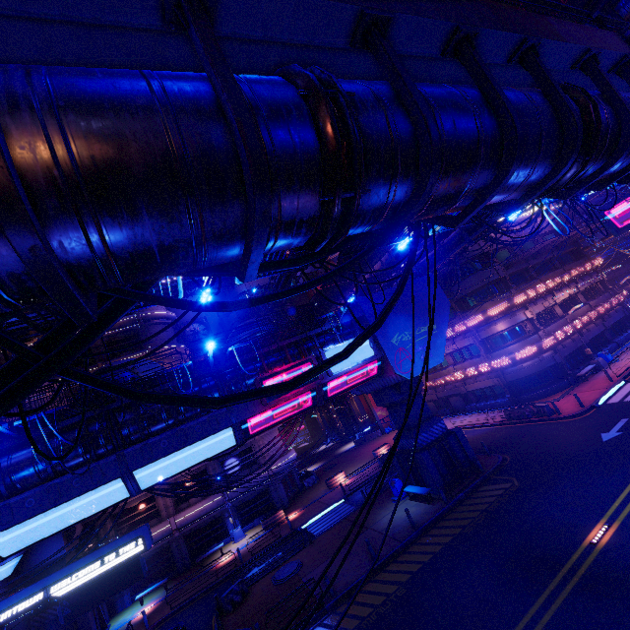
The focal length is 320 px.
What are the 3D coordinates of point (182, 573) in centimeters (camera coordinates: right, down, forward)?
(-1197, 2335, 2847)

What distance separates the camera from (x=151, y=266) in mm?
2684

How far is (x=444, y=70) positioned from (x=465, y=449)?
2313 centimetres

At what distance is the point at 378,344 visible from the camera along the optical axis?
20.5m

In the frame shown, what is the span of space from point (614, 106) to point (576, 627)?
1338cm

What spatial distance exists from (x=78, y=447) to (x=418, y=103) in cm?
1739

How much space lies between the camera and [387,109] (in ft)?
10.6

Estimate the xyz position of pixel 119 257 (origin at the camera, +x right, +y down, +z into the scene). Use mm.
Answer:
(-1524, -449, 2457)

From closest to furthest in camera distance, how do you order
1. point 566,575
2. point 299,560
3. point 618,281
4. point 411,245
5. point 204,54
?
point 204,54
point 411,245
point 566,575
point 299,560
point 618,281

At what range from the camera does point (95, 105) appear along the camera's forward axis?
2.12 metres

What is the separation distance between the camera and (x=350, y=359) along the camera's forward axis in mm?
19078

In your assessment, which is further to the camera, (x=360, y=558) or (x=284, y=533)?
(x=284, y=533)

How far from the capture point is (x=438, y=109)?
11.7ft

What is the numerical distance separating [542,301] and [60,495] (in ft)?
131

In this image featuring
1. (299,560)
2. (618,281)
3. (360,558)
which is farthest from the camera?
(618,281)

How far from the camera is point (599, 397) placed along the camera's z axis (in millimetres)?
23484

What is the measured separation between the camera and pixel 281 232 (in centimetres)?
314

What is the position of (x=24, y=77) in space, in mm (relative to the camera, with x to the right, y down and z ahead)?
(-1879, -1536, 2035)

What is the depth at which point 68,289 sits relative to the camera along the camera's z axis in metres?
2.27

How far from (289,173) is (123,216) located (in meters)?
1.38

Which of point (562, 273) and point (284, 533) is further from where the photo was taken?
point (562, 273)

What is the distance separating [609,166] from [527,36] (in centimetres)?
291

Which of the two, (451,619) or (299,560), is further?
(299,560)
